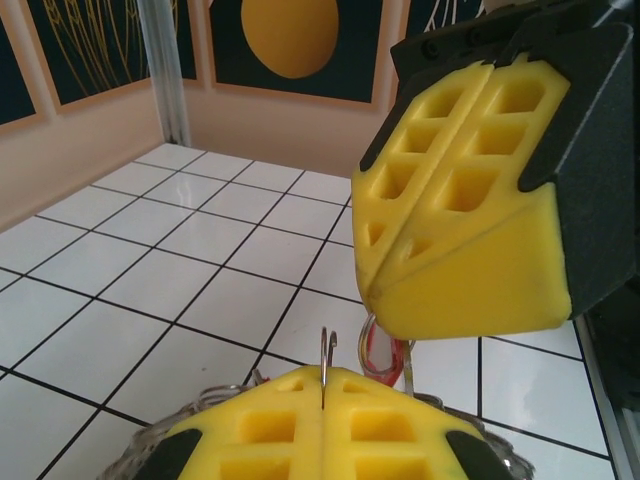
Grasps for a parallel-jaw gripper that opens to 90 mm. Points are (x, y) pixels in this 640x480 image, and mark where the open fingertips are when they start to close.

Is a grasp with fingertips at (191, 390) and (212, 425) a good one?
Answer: No

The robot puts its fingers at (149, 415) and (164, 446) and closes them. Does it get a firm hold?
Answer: Yes

